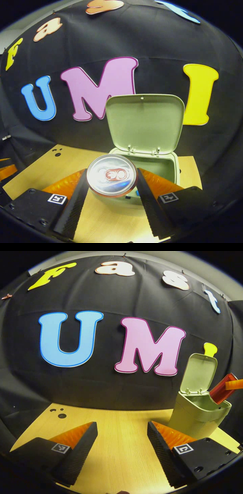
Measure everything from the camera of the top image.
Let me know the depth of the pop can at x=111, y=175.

115 mm

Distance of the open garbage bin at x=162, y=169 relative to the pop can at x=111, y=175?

288 mm

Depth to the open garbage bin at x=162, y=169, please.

328 mm

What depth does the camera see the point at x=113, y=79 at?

379 mm

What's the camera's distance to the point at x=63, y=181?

91 mm

